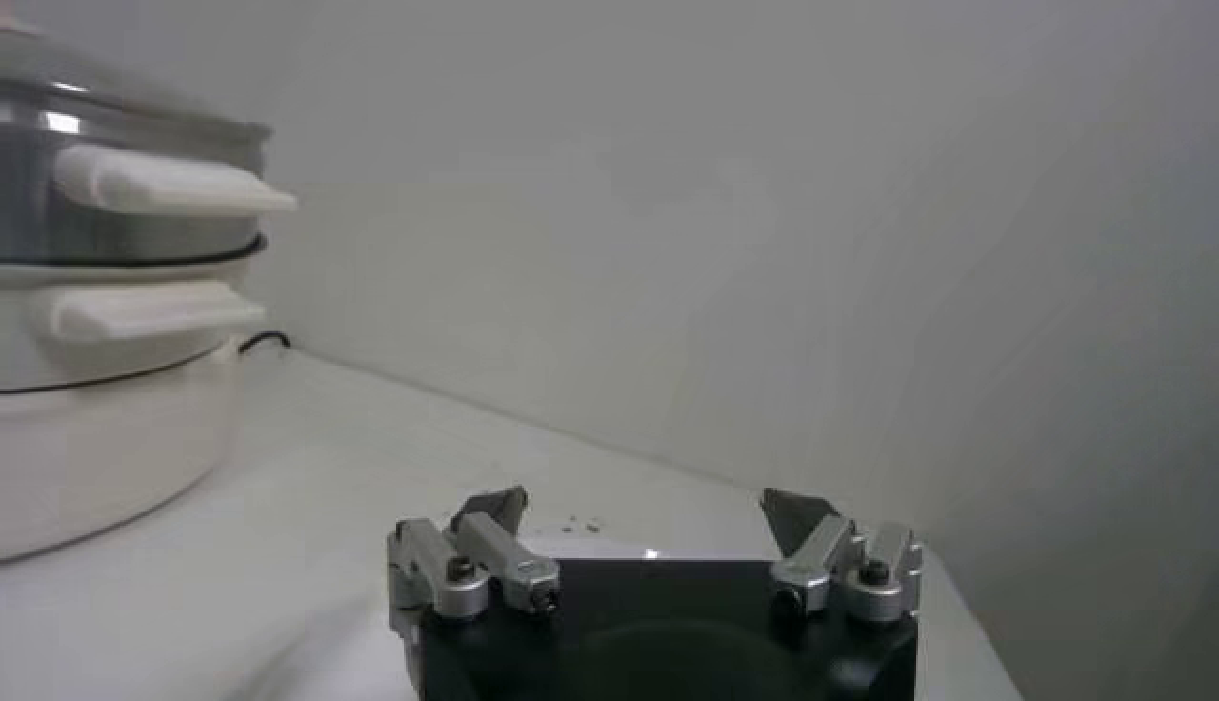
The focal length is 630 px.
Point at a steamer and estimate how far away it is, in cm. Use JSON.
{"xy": [94, 286], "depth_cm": 27.2}
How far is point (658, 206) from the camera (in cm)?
54.6
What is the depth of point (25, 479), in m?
0.281
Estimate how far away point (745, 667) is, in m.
0.125
